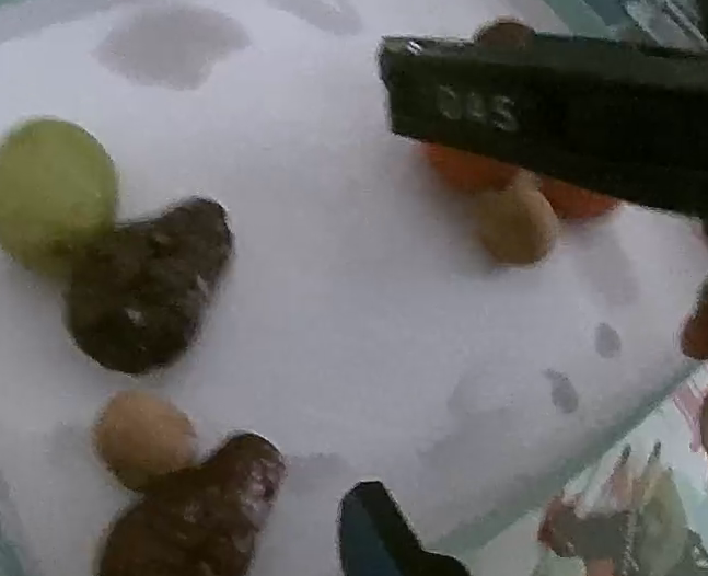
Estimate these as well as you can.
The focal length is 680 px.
which is nearer, point (684, 273) or point (384, 226) Answer: Point (384, 226)
At what distance from the camera does point (442, 208) appear (cm)? Answer: 24.0 centimetres
How far back from the lens is point (582, 246) (cm)? Answer: 25.3 centimetres
